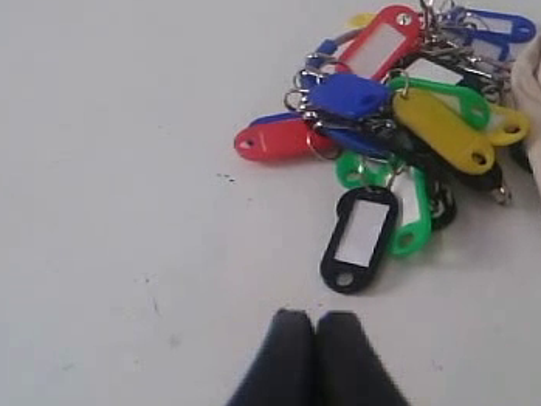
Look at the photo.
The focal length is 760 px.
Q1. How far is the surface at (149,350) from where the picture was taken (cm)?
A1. About 25.5 centimeters.

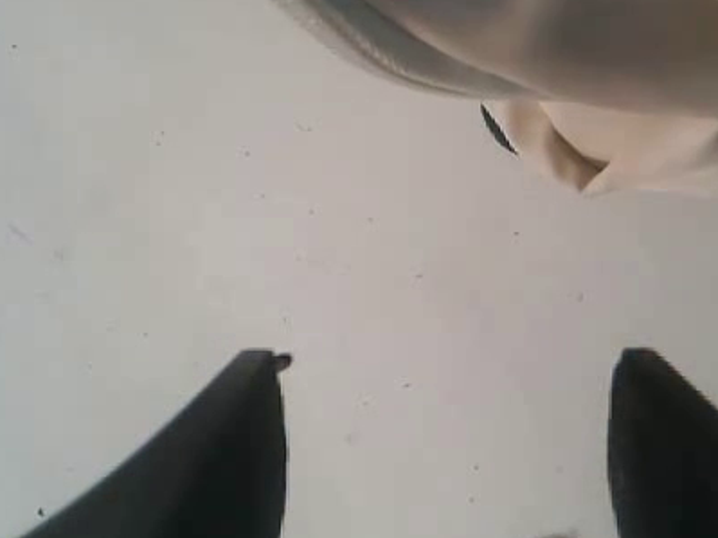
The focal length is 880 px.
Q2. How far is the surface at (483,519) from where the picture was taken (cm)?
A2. About 26.3 centimeters.

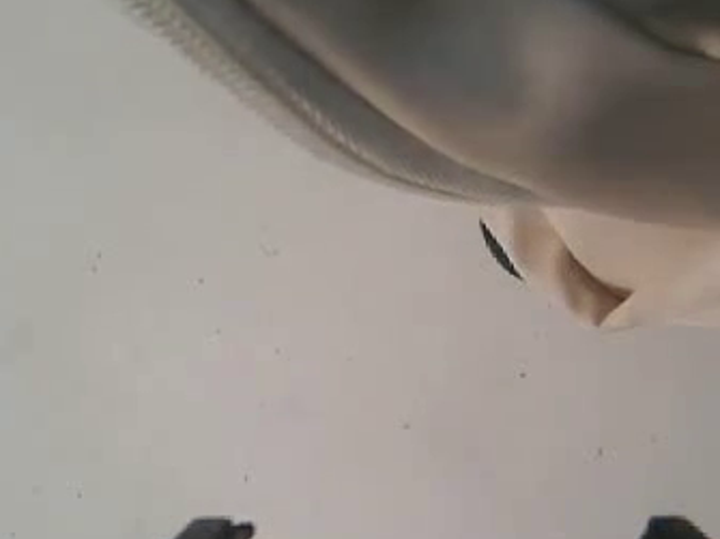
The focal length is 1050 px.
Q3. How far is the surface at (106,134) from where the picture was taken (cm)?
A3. About 28.4 centimeters.

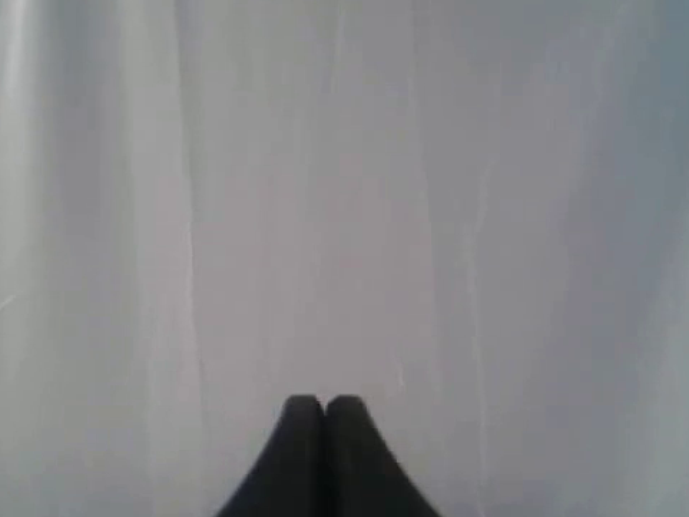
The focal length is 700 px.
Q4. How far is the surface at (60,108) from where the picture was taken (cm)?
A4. About 59.2 centimeters.

